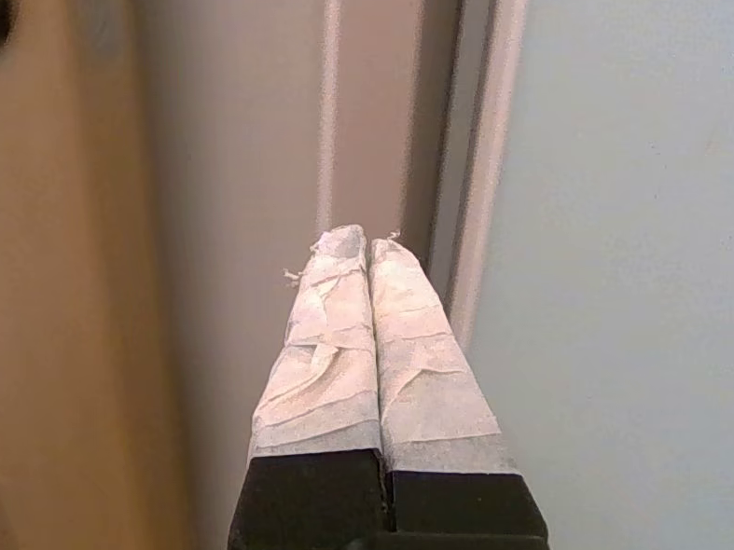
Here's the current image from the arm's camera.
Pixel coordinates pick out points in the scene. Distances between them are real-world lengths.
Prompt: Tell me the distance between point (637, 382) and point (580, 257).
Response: My estimate is 8.7 cm.

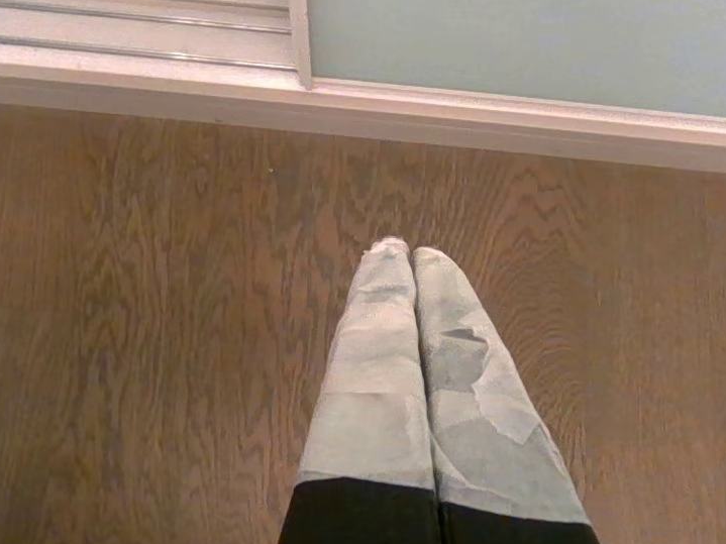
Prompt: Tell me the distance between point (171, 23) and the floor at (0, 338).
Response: My estimate is 34.4 cm.

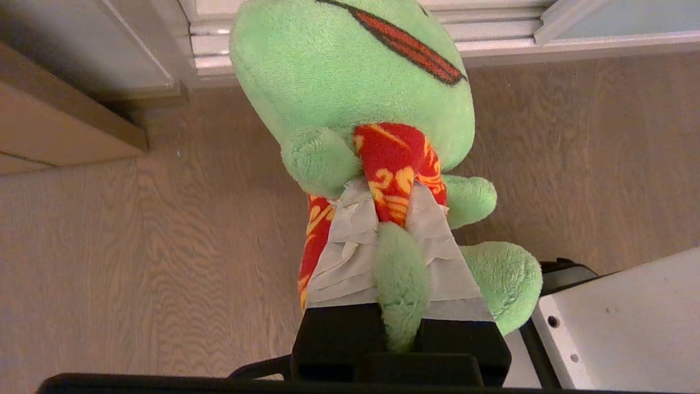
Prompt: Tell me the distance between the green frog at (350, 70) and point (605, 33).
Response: My estimate is 91.7 cm.

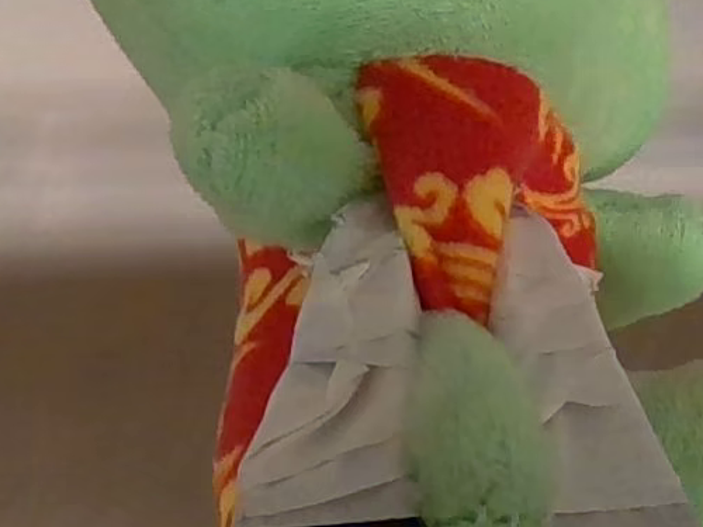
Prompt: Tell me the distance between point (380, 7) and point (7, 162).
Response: My estimate is 61.2 cm.

